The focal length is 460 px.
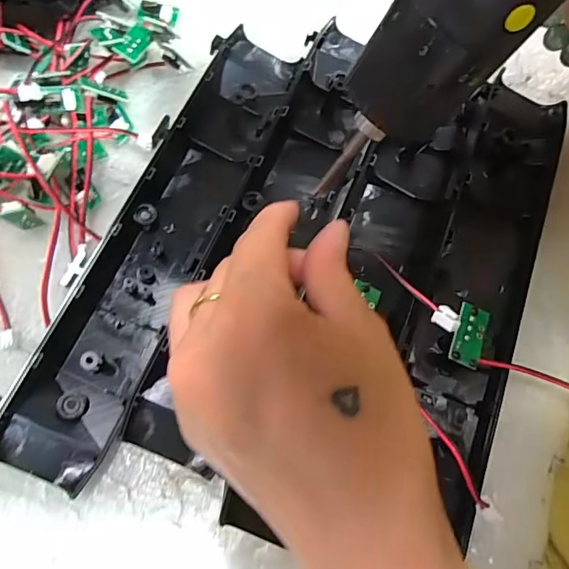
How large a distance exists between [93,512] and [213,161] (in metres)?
0.197

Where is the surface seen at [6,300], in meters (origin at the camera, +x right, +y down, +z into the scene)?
(-0.154, 0.009, 0.247)

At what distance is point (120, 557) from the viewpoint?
0.281m

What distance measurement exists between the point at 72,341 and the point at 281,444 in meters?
0.158

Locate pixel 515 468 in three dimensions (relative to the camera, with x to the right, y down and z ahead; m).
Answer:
(0.112, 0.089, 0.226)

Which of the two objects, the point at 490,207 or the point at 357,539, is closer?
the point at 357,539

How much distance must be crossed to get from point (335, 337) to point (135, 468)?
141 mm

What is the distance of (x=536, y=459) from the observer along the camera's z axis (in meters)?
0.227

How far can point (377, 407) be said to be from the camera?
0.418ft

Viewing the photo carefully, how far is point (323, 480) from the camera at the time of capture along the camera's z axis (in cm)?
12.3

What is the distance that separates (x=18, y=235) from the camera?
0.258 meters

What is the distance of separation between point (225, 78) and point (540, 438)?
0.882 feet

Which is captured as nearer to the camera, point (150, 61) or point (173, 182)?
point (173, 182)

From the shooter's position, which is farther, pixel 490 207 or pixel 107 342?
pixel 490 207

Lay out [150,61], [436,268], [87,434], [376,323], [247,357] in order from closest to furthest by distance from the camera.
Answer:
[247,357]
[376,323]
[87,434]
[436,268]
[150,61]

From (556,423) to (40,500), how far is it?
0.253 m

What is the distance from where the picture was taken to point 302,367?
4.83 inches

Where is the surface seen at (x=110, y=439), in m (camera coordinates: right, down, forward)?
(-0.082, 0.073, 0.214)

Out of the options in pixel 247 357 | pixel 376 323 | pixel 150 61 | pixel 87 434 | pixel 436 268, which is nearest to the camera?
pixel 247 357

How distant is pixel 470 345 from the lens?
0.221 meters

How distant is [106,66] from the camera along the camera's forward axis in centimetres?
28.9

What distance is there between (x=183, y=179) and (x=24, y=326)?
0.393 ft

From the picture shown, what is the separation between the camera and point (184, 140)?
27.0 cm
